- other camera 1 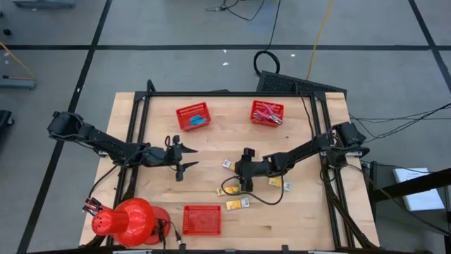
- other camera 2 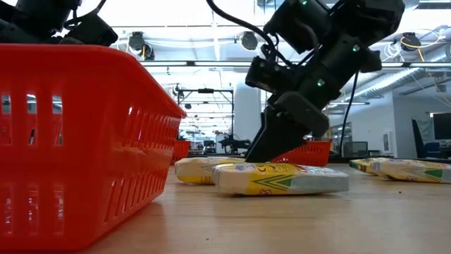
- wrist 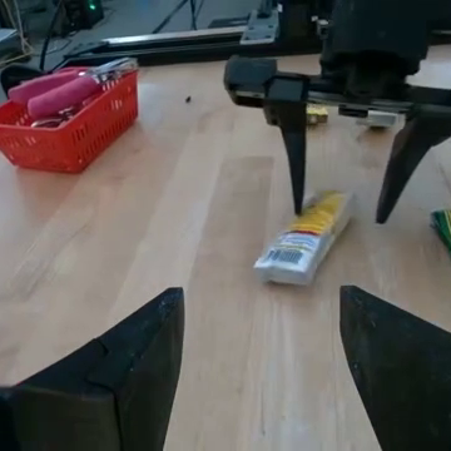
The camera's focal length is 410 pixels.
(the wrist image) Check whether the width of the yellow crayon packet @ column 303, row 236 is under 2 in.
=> Yes.
